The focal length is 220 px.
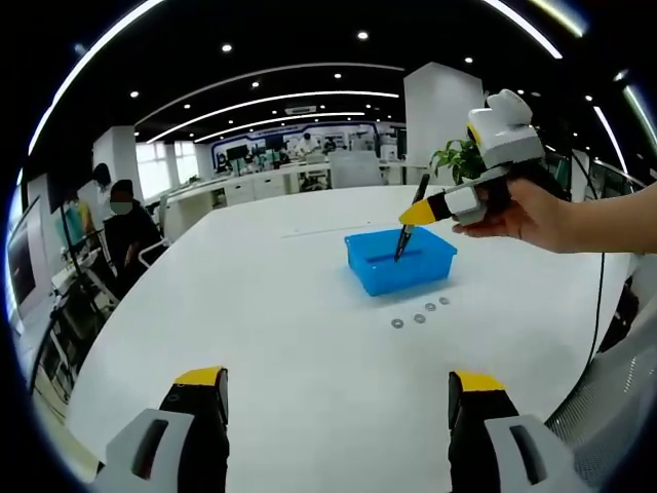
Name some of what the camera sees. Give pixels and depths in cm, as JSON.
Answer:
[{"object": "container", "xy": [399, 263], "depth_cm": 29.7}, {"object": "washers", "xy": [419, 316], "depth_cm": 27.3}, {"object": "tweezers", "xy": [402, 242], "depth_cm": 25.4}]

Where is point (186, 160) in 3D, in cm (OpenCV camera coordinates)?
(-404.9, -274.4, 417.0)

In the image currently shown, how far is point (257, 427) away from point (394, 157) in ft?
11.78

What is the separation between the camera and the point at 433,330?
250 millimetres

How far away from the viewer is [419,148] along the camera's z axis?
2.81m

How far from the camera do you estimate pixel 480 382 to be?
7.5cm

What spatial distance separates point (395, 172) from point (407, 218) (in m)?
3.89

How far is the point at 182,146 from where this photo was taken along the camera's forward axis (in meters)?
3.93

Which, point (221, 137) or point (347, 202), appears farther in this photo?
point (221, 137)

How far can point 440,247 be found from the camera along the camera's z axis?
361 mm

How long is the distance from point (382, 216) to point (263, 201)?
0.60 metres

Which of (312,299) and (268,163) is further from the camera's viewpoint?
(268,163)

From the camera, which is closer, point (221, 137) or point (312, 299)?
point (312, 299)

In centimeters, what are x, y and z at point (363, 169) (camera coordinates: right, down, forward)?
(20.3, -79.3, 169.0)

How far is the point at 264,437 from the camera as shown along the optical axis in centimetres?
14.5

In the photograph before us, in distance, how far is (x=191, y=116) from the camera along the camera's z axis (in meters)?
3.02

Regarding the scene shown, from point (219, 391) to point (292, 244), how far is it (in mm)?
438

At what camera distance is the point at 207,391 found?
0.07 m
